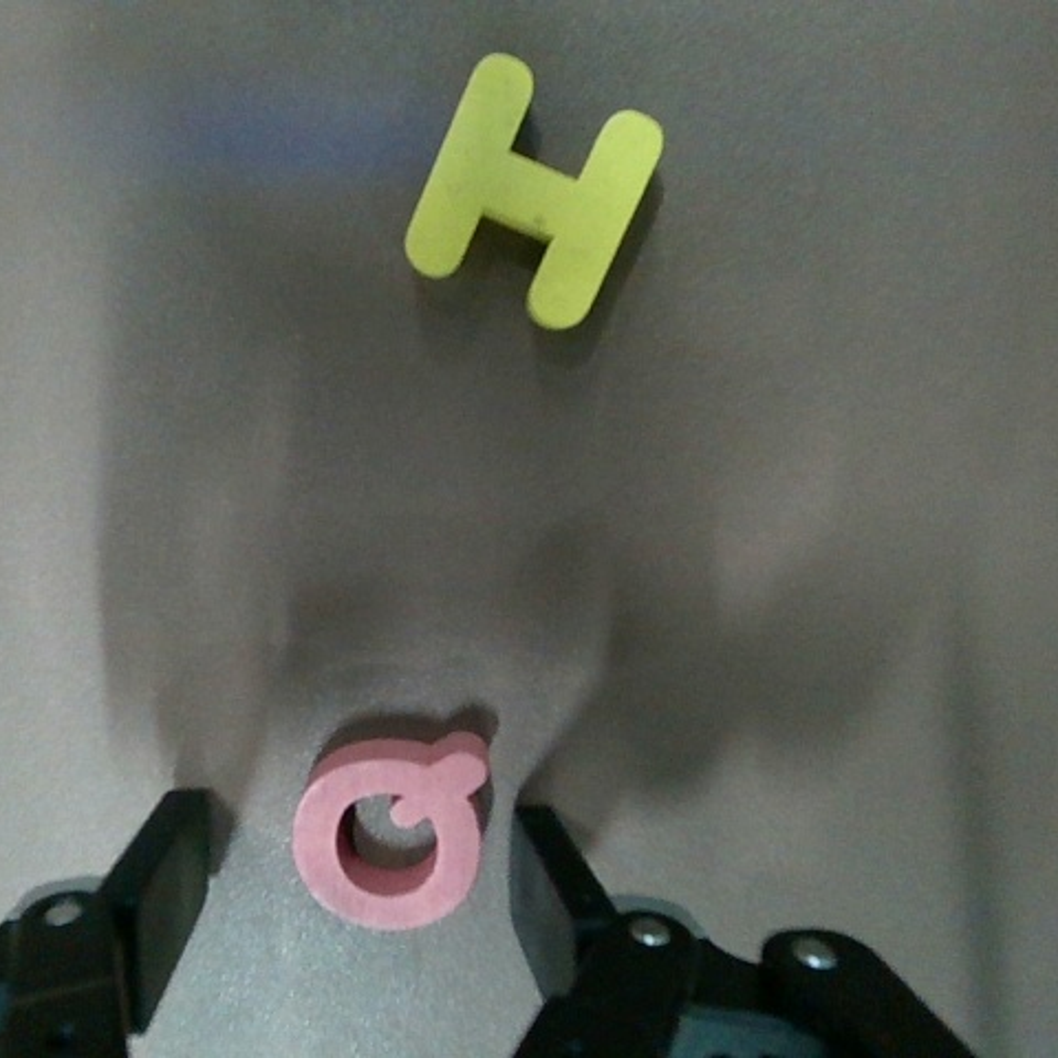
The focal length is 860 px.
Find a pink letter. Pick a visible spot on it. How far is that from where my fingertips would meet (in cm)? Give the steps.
Where the fingertips would meet: pixel (358, 861), depth: about 16.4 cm
Pink letter: pixel (428, 781), depth: about 14.2 cm
Forward = object depth - fingertip depth = 14.2 - 16.4 = -2.2 cm
Right of the fingertips: about 1.3 cm
Down from the fingertips: about -2.2 cm
Straight-line distance = sqrt(forward^2 + right^2 + down^2) = sqrt((-2.2)^2 + 1.3^2 + (-2.2)^2) = 3.4 cm
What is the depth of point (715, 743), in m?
0.142
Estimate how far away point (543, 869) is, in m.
0.129
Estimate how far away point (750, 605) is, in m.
0.138
